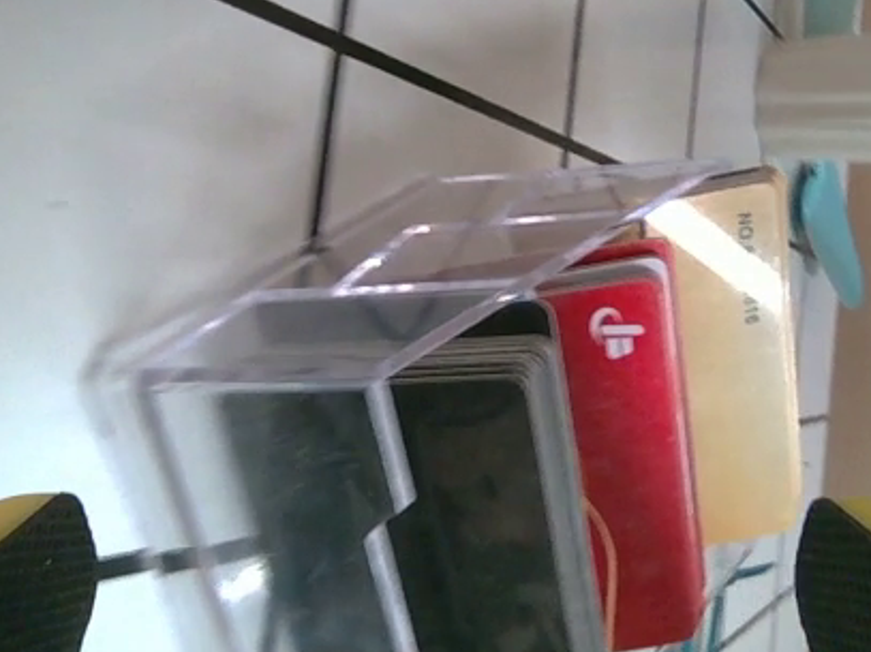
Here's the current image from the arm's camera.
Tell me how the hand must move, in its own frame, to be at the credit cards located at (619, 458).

right 1.4 inches, then down 1.6 inches, then forward 2.3 inches

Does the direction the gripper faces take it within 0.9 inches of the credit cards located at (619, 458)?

no

